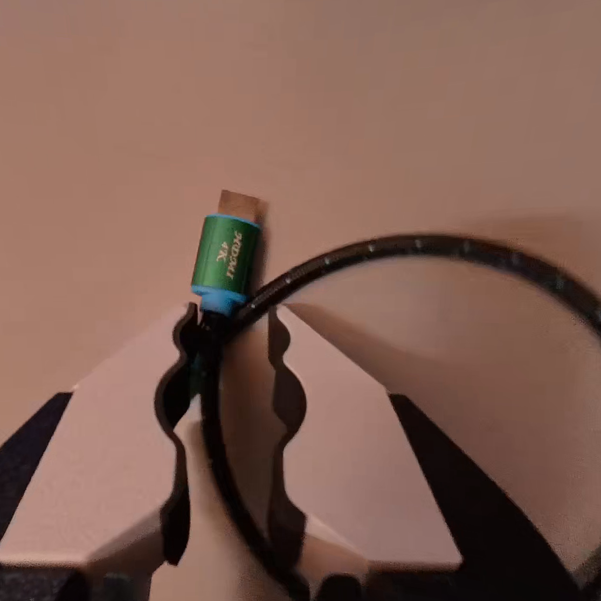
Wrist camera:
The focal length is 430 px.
Work out how far the beige table @ (48,62) is from the camera's viewpoint.
about 17.6 cm
How far is the green HDMI plug @ (226,255) from where the picture was taken?
about 14.7 cm
Let me know the depth of the point at (523,538).
about 6.9 cm
Camera-wise, the point at (462,577) or the point at (453,83), which is closer?
the point at (462,577)
What's the as-the-crow-flies distance from the beige table @ (48,62) to the green HDMI plug @ (226,255)?
about 11.8 cm
Quick one: depth of the point at (233,329)?
about 15.4 cm
Tell me if the point at (2,266) is nearer to the camera than 10 cm. Return a boolean.
false
